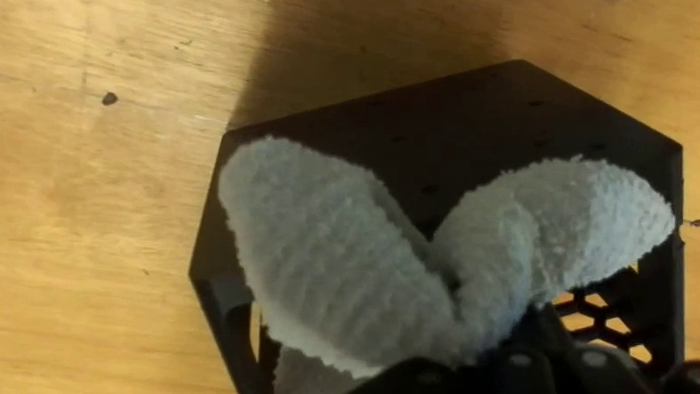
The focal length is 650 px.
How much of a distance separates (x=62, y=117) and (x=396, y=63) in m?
0.140

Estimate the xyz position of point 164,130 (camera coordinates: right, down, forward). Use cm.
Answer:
(-7.8, -2.8, 28.8)

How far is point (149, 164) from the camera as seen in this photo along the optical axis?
293 millimetres

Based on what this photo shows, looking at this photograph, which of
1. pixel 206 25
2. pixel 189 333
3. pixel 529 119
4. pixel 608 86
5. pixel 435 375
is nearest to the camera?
pixel 435 375

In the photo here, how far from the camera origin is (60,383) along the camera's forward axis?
0.330 meters

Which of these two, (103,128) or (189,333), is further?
(189,333)

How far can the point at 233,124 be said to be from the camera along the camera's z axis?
29.0cm

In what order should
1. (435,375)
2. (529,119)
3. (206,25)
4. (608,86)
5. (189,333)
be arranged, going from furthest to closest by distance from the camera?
(189,333) > (608,86) > (206,25) > (529,119) > (435,375)

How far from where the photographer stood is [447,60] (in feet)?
0.944

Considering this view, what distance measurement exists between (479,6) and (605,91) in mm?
73

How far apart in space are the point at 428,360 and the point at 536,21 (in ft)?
0.672

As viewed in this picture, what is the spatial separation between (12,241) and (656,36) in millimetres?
303

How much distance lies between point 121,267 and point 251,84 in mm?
105

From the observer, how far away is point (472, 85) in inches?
10.58

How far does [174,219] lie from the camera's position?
0.303 meters

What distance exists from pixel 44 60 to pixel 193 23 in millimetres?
60

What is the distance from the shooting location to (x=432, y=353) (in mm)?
129

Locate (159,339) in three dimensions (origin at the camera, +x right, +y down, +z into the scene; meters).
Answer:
(-0.093, 0.070, 0.326)

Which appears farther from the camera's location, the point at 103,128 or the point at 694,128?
the point at 694,128

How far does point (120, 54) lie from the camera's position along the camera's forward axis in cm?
27.5

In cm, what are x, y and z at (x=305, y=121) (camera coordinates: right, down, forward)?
(-1.8, -3.1, 27.5)

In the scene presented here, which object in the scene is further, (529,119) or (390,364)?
(529,119)

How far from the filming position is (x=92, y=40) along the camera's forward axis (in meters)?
0.272
